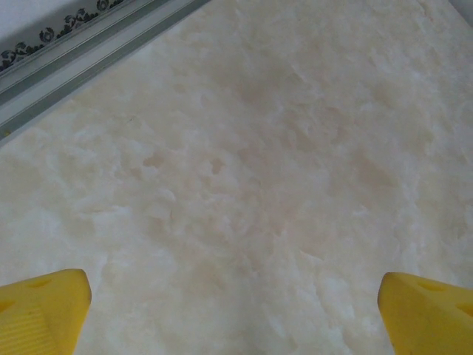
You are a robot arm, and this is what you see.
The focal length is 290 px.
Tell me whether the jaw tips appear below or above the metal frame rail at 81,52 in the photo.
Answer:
Below.
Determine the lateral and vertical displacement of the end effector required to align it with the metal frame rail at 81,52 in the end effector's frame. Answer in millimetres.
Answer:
118 mm left, 63 mm up.
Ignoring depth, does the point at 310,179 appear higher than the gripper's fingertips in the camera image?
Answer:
Yes.
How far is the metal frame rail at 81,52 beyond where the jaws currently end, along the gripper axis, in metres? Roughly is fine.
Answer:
0.17 m.
